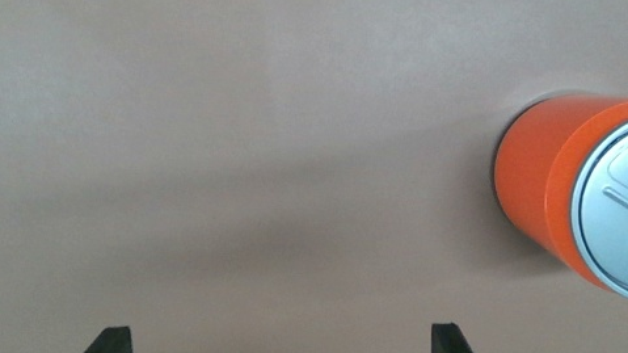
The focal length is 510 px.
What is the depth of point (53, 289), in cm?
68.4
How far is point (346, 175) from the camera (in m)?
0.637
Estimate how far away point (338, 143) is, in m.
0.633
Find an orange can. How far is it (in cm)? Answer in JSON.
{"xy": [618, 184], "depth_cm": 42.5}
